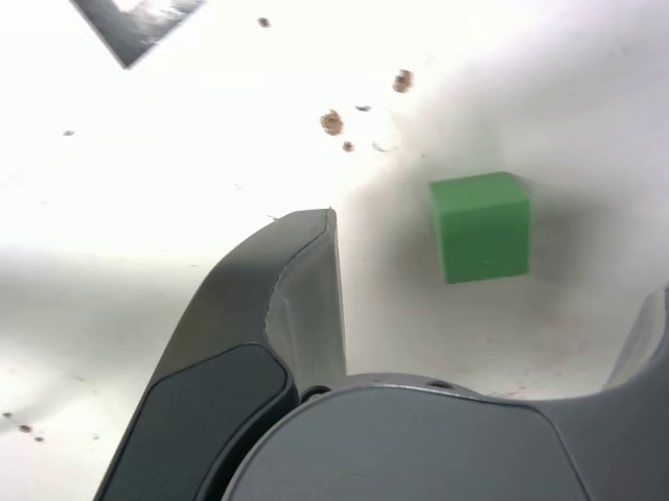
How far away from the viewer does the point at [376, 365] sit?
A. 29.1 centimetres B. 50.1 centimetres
A
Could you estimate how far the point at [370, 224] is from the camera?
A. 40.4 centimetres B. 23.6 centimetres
B
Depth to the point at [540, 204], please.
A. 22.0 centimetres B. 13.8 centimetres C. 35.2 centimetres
A
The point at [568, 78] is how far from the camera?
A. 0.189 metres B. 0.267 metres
A
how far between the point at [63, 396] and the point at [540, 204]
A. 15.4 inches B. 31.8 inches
A
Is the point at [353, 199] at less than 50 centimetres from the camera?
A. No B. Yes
B
